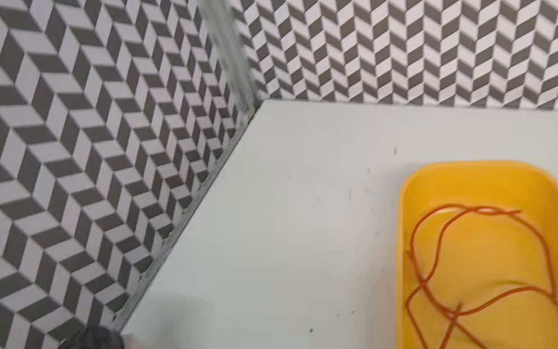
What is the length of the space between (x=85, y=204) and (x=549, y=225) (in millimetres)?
486

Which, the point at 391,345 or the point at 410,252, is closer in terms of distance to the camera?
the point at 391,345

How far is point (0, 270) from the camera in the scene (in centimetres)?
40.1

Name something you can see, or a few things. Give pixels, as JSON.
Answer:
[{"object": "red cable", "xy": [453, 318]}]

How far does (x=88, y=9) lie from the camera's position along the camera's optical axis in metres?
0.44

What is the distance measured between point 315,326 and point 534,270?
224 millimetres

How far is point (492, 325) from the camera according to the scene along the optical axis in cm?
32.0

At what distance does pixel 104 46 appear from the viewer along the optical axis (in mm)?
460

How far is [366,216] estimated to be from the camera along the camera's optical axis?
1.438 ft

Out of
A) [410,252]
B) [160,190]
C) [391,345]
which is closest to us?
[391,345]

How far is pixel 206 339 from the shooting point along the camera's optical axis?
386mm

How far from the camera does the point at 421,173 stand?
401mm

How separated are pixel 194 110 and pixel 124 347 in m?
0.32

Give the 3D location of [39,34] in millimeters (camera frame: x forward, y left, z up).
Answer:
(402, 206, 118)

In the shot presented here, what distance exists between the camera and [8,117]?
1.277 feet

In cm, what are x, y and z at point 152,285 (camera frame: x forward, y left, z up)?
(44.6, 12.4, -11.0)

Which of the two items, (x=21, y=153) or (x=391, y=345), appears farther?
(x=21, y=153)

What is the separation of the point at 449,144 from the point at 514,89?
13.4 centimetres
